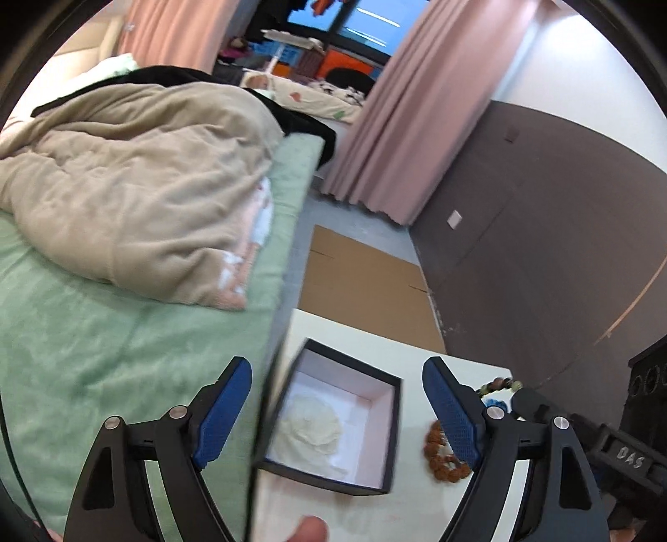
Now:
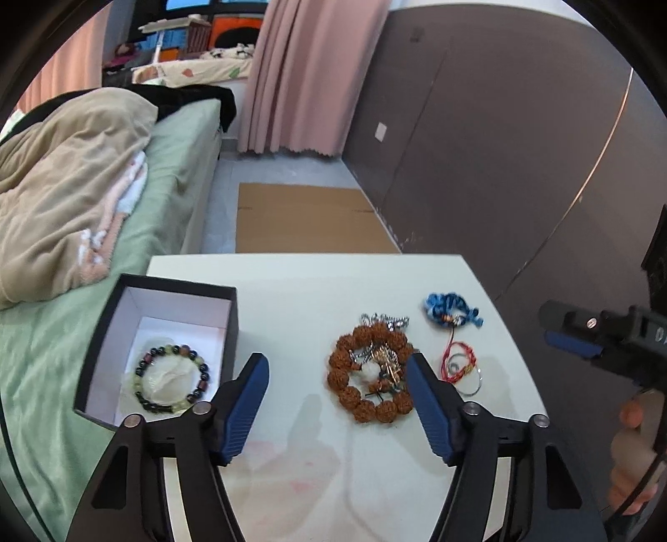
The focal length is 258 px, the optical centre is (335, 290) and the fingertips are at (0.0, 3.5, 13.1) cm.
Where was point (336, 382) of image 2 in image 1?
[428, 451]
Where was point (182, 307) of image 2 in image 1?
[343, 378]
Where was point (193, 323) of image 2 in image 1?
[338, 387]
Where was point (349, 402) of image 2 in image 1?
[437, 466]
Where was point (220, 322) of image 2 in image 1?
[364, 393]
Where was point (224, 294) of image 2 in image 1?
[389, 381]
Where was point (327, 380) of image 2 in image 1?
[423, 449]
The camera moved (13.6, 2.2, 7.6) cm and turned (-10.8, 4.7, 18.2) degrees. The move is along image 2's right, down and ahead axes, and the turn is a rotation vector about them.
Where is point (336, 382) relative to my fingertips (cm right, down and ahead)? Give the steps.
In image 1: (428, 451)
Lens distortion: too large to triangulate
Depth ≈ 20.1 cm
Right of the camera ≈ 0.1 cm
Down from the camera ≈ 7.6 cm
From the fingertips = (right, down, depth) − fingertips = (0.1, 7.6, 20.1) − (0.0, 3.5, 13.1) = (0.1, 4.1, 7.0) cm
Between the fingers? no
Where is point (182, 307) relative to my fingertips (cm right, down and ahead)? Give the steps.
In image 1: (343, 378)
Lens distortion: too large to triangulate
Depth ≈ 18.8 cm
Right of the camera ≈ -12.8 cm
Down from the camera ≈ 1.5 cm
From the fingertips = (right, down, depth) − fingertips = (-12.8, 1.5, 18.8) − (0.0, 3.5, 13.1) = (-12.8, -2.0, 5.7) cm
Between the fingers? no
